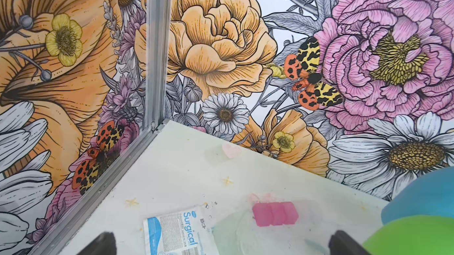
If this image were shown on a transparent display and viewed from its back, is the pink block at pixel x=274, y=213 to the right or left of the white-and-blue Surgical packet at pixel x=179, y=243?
left

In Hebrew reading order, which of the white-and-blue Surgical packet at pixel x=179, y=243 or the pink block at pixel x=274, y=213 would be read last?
the white-and-blue Surgical packet

